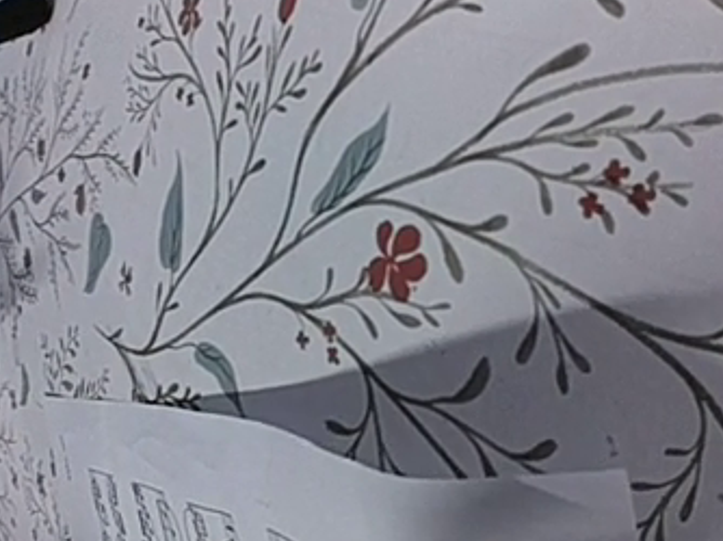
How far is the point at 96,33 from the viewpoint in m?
0.249

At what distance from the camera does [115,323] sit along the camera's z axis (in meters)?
0.241

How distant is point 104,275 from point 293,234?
0.365 ft

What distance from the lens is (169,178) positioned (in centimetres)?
20.7

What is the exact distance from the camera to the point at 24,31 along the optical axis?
0.942ft

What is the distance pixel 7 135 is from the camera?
340mm

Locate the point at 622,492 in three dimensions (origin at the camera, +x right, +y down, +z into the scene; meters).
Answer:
(0.040, 0.034, 0.105)

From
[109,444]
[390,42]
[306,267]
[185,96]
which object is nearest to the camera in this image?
[390,42]

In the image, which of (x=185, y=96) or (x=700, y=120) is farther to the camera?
(x=185, y=96)

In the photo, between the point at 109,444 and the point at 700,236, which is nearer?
the point at 700,236

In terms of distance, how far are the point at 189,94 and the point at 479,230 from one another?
0.108 m

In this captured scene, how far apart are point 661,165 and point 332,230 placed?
0.241ft

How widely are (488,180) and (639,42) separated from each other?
3.5cm

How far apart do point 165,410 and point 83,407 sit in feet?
0.249

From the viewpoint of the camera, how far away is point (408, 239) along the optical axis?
0.137m

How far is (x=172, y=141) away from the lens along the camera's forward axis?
0.673 feet

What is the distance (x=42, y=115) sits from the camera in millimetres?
296

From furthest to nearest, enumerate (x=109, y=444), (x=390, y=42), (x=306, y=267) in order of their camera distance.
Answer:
(x=109, y=444) > (x=306, y=267) > (x=390, y=42)

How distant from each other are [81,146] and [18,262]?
10.1 centimetres

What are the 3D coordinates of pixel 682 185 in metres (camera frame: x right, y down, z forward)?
(0.045, -0.013, 0.097)

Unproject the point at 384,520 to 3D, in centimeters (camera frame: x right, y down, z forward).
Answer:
(0.4, 5.1, 14.6)

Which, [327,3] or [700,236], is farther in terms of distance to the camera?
[327,3]

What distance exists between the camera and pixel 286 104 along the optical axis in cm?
16.3
